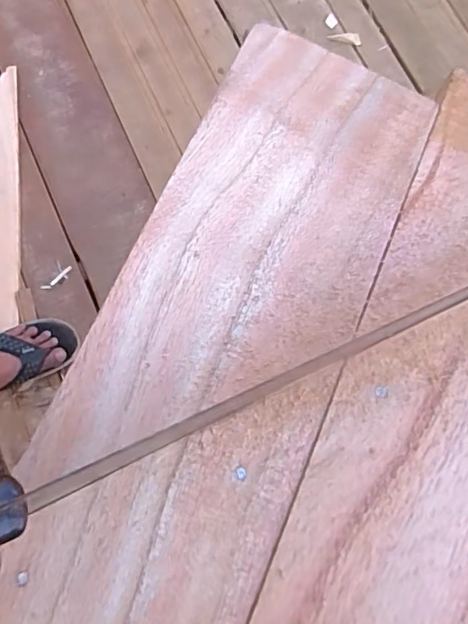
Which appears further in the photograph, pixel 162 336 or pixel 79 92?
pixel 79 92

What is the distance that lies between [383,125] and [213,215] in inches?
4.38

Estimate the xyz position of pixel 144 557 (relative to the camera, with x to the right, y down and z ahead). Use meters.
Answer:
(-0.041, 0.106, 0.249)

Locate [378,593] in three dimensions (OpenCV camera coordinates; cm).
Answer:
(6.2, 11.8, 25.1)

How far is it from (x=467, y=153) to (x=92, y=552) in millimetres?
280

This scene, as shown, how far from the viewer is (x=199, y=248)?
27.1cm

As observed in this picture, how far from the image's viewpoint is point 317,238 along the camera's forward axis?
0.274 meters

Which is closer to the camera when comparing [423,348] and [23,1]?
[423,348]

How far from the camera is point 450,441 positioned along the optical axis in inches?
10.34

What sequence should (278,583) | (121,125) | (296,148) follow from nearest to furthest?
(278,583), (296,148), (121,125)

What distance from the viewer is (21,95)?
1083 millimetres

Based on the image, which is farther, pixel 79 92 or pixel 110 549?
pixel 79 92

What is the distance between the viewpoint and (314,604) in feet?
0.813

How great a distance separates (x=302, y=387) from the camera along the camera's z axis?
0.263 m

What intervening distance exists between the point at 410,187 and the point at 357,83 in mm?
69

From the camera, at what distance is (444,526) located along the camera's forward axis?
0.844 ft

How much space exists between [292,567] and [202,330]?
0.110 m

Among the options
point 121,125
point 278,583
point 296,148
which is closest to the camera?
point 278,583

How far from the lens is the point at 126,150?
106.9 centimetres

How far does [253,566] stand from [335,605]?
3.7cm

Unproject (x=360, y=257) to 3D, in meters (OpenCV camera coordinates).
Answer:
(0.066, -0.031, 0.275)

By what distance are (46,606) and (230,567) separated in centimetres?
8.1

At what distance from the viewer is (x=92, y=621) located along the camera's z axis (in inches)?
9.61
